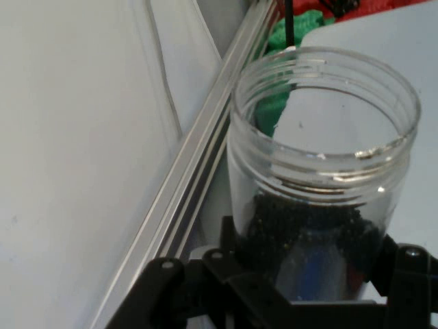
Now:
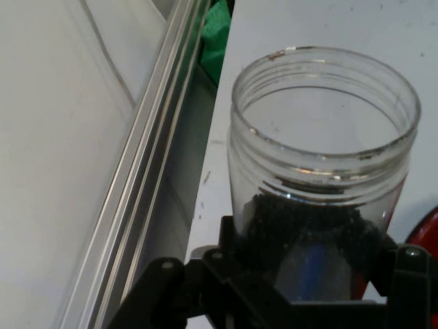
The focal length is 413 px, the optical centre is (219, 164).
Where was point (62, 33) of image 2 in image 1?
[131, 54]
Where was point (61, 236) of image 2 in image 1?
[90, 253]
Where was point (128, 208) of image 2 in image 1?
[162, 239]
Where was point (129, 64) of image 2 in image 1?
[182, 92]
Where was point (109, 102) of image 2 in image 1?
[158, 127]
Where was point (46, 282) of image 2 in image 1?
[69, 298]
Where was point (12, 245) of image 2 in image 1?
[46, 254]
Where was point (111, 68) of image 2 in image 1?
[166, 95]
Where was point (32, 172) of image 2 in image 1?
[78, 184]
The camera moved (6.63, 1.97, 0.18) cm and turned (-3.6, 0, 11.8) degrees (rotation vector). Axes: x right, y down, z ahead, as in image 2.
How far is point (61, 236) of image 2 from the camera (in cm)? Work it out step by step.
Same point in image 1: (90, 253)
Lens distortion: small
Corrected for the turn = (90, 253) rotated by (3.6, 0, -11.8) degrees = (110, 250)
Disparity in x = 110 − 61 = 49 px
Pixels from centre = 110 − 219 = -109 px
Depth = (focal length × move right − pixels from centre × move ahead) / disparity = (413 × 6.63 − (-109) × 0.18) / 49 = (2738.19 − (-19.62)) / 49 = 2757.81 / 49 = 56.3 cm
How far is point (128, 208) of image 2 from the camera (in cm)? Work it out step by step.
Same point in image 1: (162, 239)
Lens distortion: small
Corrected for the turn = (162, 239) rotated by (3.6, 0, -11.8) degrees = (176, 223)
Disparity in x = 176 − 128 = 48 px
Pixels from centre = 176 − 219 = -43 px
Depth = (focal length × move right − pixels from centre × move ahead) / disparity = (413 × 6.63 − (-43) × 0.18) / 48 = (2738.19 − (-7.74)) / 48 = 2745.93 / 48 = 57.2 cm
